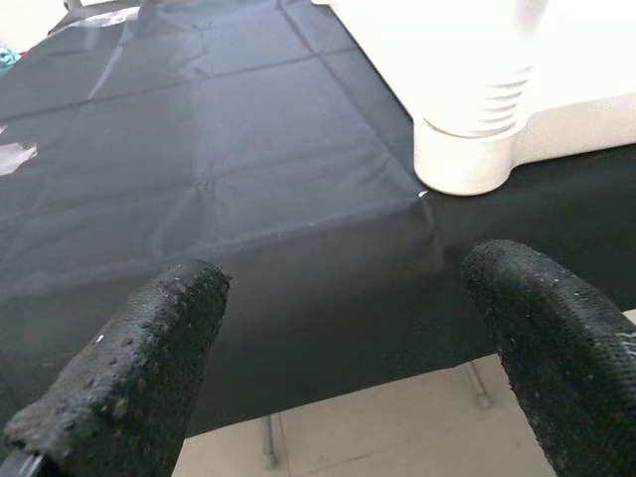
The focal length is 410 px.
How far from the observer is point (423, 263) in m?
0.232

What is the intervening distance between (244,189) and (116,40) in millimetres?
486

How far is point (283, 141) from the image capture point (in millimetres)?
327

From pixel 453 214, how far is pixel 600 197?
0.274 feet

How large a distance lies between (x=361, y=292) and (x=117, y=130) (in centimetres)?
29.6

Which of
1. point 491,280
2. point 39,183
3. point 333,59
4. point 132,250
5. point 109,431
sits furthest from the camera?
point 333,59

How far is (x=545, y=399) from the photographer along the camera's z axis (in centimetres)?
7.3

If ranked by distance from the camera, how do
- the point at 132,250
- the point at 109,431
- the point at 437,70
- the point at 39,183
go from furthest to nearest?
the point at 39,183 > the point at 132,250 > the point at 437,70 > the point at 109,431

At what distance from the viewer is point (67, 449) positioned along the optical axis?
0.164 ft

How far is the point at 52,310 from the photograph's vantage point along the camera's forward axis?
23.4 centimetres

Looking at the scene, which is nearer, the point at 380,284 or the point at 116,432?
the point at 116,432

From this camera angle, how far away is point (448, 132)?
0.224 m

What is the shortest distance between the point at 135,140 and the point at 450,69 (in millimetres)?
285

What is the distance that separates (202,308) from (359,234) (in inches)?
6.48

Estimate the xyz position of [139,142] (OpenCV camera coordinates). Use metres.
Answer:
(-0.162, -0.086, 0.361)

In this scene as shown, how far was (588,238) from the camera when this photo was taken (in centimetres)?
23.3

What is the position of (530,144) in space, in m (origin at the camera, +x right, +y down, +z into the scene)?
(0.124, -0.055, 0.237)

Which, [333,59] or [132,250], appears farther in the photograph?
[333,59]

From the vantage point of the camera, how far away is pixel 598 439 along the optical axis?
0.202 feet

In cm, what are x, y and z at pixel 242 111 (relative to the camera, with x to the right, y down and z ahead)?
(-7.3, -11.9, 37.9)

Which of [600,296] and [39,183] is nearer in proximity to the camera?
[600,296]

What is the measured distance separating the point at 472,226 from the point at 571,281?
0.527 feet

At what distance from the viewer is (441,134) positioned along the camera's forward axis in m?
0.227
